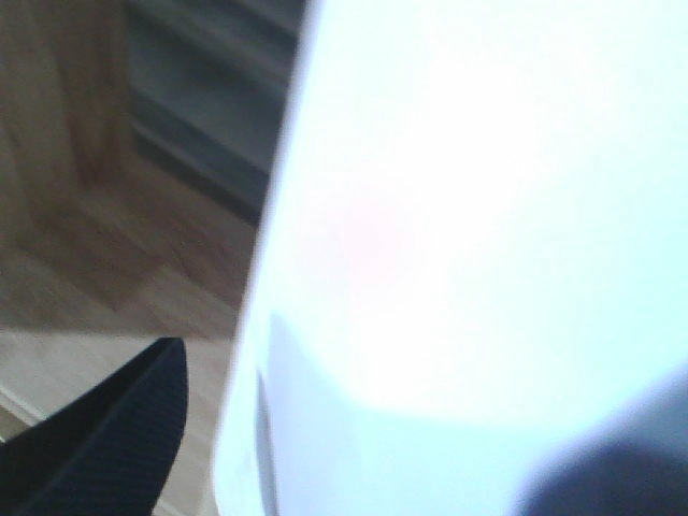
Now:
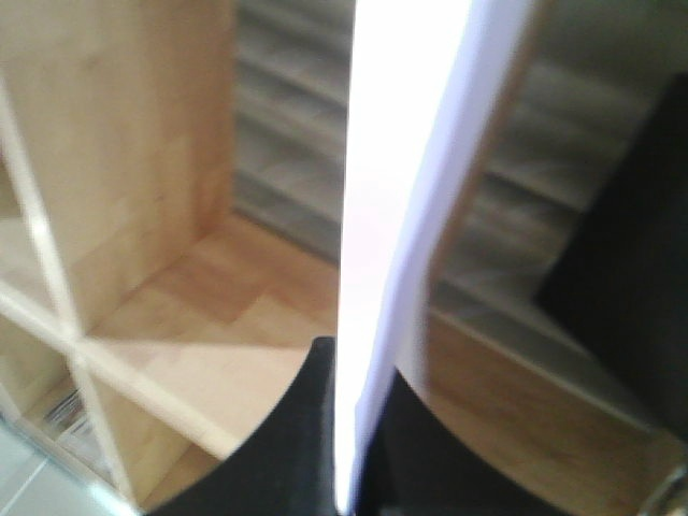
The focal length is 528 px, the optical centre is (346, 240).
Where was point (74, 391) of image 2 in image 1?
out of view
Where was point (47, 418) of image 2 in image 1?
out of view
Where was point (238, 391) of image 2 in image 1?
hidden
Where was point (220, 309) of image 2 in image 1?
[108, 284]
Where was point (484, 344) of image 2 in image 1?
hidden
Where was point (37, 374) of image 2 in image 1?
out of view
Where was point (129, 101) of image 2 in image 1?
out of view
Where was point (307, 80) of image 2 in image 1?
out of view
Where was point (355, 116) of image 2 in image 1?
moved
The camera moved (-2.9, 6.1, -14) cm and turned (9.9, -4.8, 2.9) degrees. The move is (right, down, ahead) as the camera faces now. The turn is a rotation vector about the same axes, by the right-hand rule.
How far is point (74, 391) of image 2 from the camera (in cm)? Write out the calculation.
Match in image 1: out of view, so can't triangulate
Estimated depth ≈ 109.4 cm
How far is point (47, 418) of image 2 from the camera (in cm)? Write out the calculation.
Match in image 1: out of view, so can't triangulate
Estimated depth ≈ 105.5 cm
